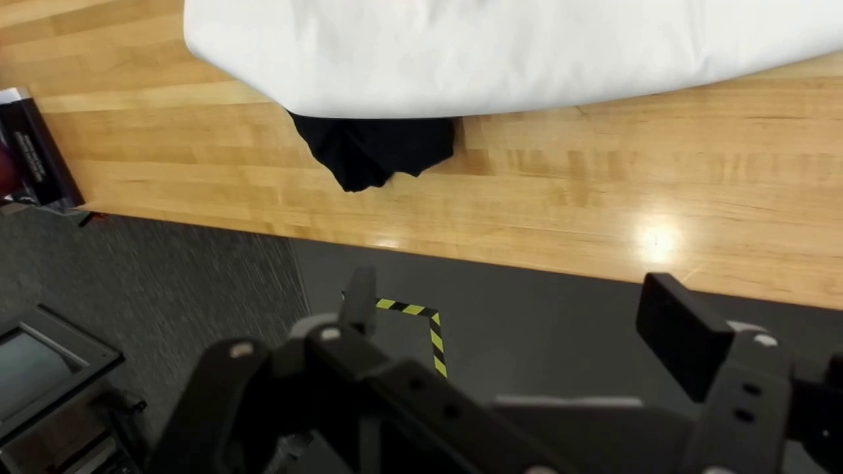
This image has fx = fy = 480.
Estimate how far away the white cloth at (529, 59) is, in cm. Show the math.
Physical size ~ 47.2 cm
Edge pixels: (202, 59), (807, 59)
Apparent size = 807 - 202 = 605 px
Distance = focal length * physical size / apparent size = 480 * 47.2 / 605 = 37.4 cm
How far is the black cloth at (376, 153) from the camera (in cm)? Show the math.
Physical size ~ 13.5 cm
Edge pixels: (310, 151), (451, 157)
Apparent size = sqrt((451 - 310)**2 + (157 - 151)**2) = 141 px
Distance = focal length * physical size / apparent size = 480 * 13.5 / 141 = 46.0 cm
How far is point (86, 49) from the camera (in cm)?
64.4
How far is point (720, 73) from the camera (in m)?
0.320
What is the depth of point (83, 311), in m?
3.497
